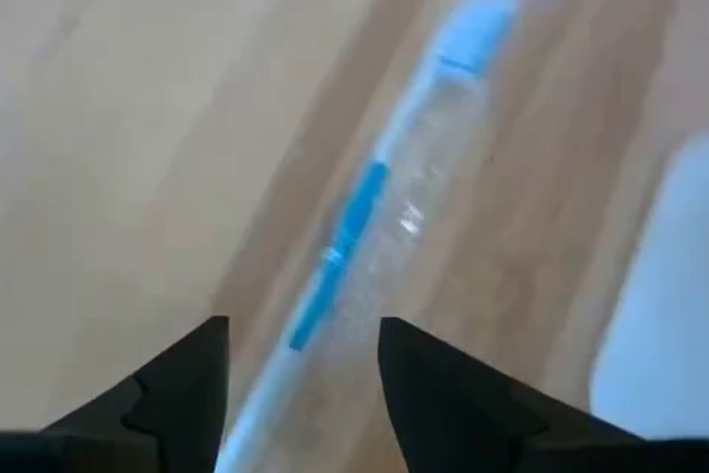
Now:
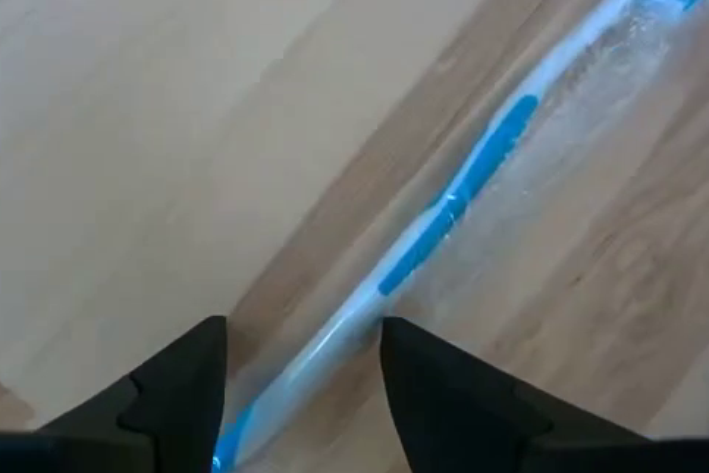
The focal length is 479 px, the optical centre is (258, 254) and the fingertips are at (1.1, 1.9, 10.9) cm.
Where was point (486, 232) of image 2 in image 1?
[372, 270]
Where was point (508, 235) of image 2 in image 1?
[389, 269]
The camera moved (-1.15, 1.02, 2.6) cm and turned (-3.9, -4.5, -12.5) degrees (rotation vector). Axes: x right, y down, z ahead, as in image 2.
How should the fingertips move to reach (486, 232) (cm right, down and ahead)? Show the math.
Same point in image 1: (372, 270)
Lens distortion: small
With the camera's turn undone = (372, 270) rotated by (3.9, 4.5, 12.5) degrees = (409, 267)
Parallax in x = 409 - 486 = -77 px
Pixels from centre = 409 - 258 = 151 px
Depth = (focal length × move right - pixels from centre × move ahead) / parallax = (479 × (-1.15) - 151 × 2.6) / (-77) = (-550.85 - 392.6) / (-77) = -943.45 / (-77) = 12.3 cm
Right of the camera = (x - centre x) × depth / focal length = (486 - 258) × 12.3 / 479 = 5.9 cm
Down from the camera = (y - centre y) × depth / focal length = (232 - 254) × 12.3 / 479 = -0.6 cm
Offset = (right, down, depth) - fingertips = (5.9, -0.6, 12.3) - (1.1, 1.9, 10.9) = (4.8, -2.5, 1.4) cm
Would the fingertips close on that exact spot? no
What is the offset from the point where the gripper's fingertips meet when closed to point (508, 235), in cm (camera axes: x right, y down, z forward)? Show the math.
Same point in image 1: (389, 269)
Lens distortion: small
With the camera's turn undone = (389, 269) rotated by (3.9, 4.5, 12.5) degrees = (427, 269)
Parallax in x = 427 - 508 = -81 px
Pixels from centre = 427 - 258 = 169 px
Depth = (focal length × move right - pixels from centre × move ahead) / parallax = (479 × (-1.15) - 169 × 2.6) / (-81) = (-550.85 - 439.4) / (-81) = -990.25 / (-81) = 12.2 cm
Right of the camera = (x - centre x) × depth / focal length = (508 - 258) × 12.2 / 479 = 6.4 cm
Down from the camera = (y - centre y) × depth / focal length = (235 - 254) × 12.2 / 479 = -0.5 cm
Offset = (right, down, depth) - fingertips = (6.4, -0.5, 12.2) - (1.1, 1.9, 10.9) = (5.3, -2.4, 1.3) cm
Would the fingertips close on that exact spot? no
